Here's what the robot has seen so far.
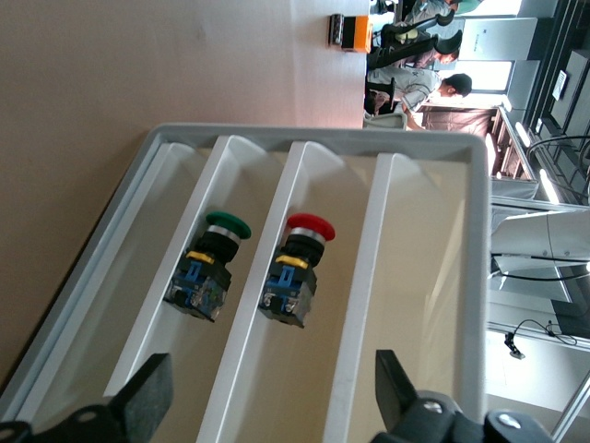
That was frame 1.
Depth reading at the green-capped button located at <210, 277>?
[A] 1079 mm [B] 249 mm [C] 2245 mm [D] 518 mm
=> [B] 249 mm
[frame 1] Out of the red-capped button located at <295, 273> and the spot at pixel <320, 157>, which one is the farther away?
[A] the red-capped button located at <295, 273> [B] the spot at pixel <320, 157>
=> [B] the spot at pixel <320, 157>
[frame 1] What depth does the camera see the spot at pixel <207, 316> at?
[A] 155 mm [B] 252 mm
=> [B] 252 mm
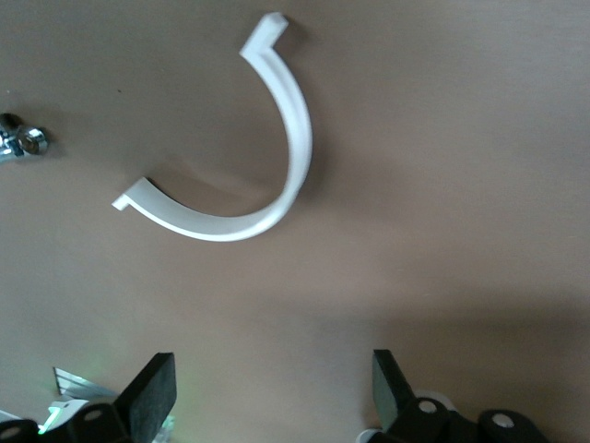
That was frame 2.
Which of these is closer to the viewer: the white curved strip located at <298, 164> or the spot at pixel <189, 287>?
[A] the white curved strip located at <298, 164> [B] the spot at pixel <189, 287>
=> [A] the white curved strip located at <298, 164>
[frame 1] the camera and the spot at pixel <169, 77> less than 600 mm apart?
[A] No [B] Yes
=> [B] Yes
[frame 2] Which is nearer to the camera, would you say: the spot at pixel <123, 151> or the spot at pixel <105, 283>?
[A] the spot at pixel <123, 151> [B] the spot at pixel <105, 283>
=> [A] the spot at pixel <123, 151>
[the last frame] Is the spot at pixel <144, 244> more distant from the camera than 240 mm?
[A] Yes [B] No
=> [A] Yes
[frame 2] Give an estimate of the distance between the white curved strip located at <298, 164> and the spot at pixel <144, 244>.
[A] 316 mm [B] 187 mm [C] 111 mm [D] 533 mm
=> [B] 187 mm
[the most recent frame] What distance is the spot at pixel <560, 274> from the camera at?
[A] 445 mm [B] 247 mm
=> [B] 247 mm
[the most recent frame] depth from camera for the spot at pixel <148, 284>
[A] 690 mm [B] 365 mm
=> [B] 365 mm
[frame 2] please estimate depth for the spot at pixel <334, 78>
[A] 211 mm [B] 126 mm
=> [A] 211 mm
